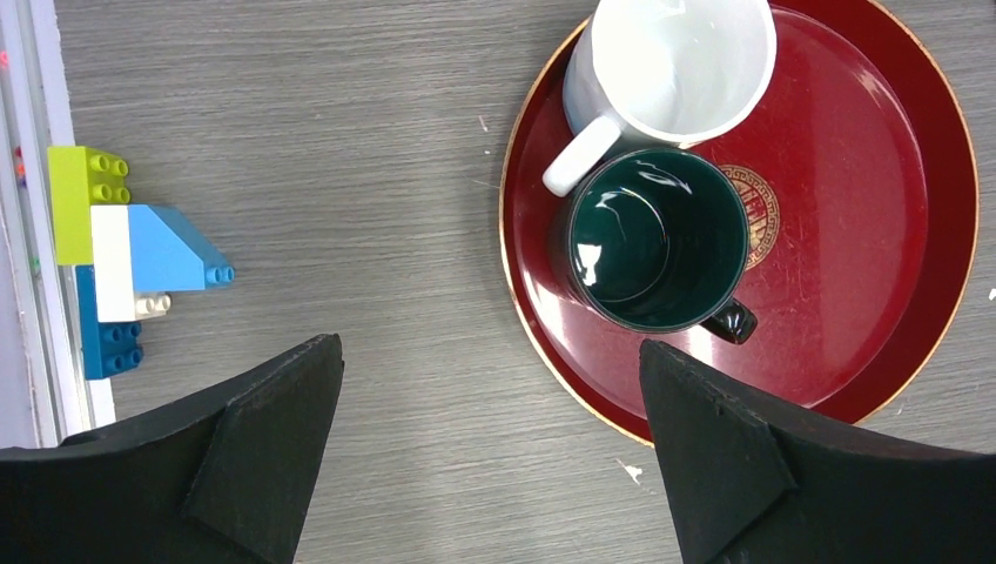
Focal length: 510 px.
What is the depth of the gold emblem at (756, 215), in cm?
33.2
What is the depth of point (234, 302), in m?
0.311
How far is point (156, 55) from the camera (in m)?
0.300
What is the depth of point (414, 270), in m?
0.318
